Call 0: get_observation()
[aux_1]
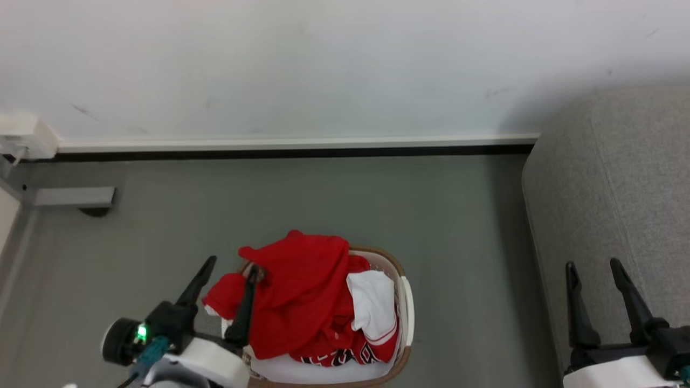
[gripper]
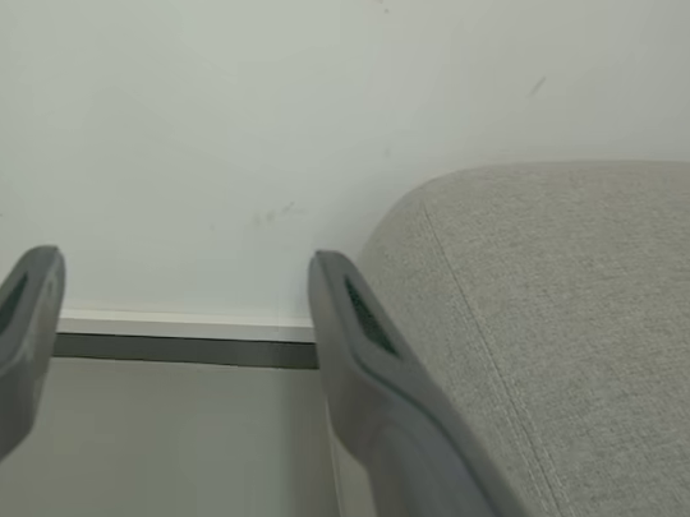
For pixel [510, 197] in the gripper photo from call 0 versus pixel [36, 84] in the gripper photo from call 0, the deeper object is pixel [36, 84] in the gripper photo from call 0.
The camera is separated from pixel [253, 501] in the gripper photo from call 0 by 61.0 centimetres.
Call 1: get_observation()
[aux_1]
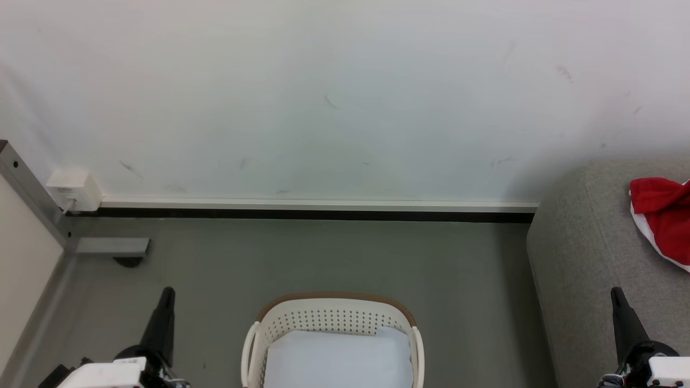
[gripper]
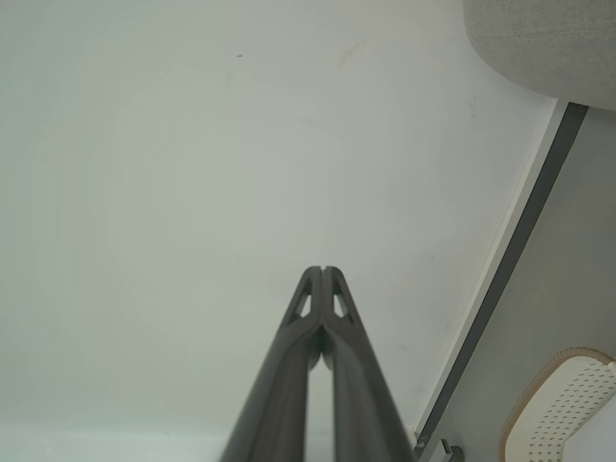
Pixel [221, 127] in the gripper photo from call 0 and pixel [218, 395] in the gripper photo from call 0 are 31.1 centimetres apart.
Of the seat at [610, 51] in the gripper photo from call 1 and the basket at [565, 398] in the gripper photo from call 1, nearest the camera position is the seat.
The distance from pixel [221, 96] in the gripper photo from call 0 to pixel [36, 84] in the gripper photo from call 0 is 17.3 centimetres.
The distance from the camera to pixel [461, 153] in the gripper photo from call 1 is 56.7 centimetres.
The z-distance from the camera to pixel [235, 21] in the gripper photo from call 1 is 47.6 centimetres.
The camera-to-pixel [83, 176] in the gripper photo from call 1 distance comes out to 57.6 centimetres.
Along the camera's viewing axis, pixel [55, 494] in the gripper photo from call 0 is 56.8 centimetres out.
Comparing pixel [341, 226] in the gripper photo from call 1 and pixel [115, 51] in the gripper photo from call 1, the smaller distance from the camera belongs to pixel [115, 51] in the gripper photo from call 1.
